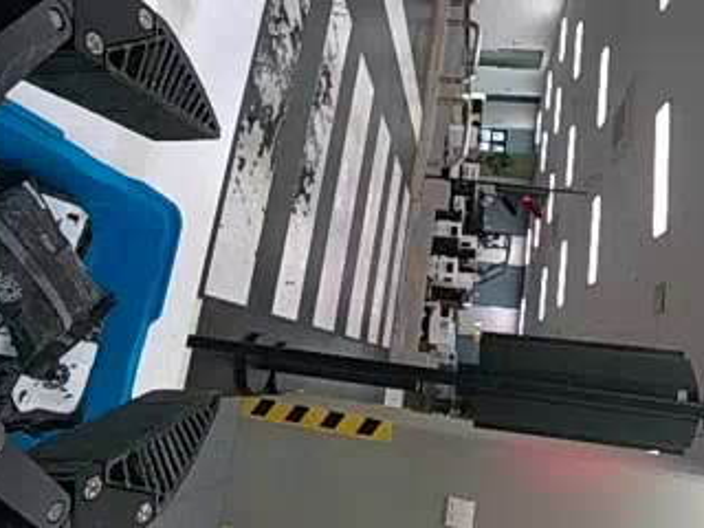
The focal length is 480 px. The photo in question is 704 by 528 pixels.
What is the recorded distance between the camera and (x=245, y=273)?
2426 mm

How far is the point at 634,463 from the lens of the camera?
6.936ft

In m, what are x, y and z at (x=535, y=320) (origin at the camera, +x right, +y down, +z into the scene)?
(4.030, 1.230, 10.175)

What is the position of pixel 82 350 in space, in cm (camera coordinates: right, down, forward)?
(-24.4, 7.9, 45.3)

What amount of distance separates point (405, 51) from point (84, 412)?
5.780 metres

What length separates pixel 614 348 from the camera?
160.6cm

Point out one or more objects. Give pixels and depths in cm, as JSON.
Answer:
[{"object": "packets", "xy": [42, 287], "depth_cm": 36.0}]

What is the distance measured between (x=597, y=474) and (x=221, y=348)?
1.731m

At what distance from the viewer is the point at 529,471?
7.016 ft

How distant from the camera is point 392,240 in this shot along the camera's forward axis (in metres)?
6.009

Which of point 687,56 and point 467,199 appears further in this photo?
point 467,199

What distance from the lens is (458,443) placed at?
2237mm

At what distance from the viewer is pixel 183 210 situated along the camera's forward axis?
2.120ft

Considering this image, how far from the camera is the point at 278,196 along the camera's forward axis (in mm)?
2693

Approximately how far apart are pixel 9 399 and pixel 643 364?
67.84 inches

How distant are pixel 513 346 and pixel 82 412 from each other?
1.459 metres

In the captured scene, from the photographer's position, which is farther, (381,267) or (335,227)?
(381,267)

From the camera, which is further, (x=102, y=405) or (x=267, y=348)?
(x=267, y=348)
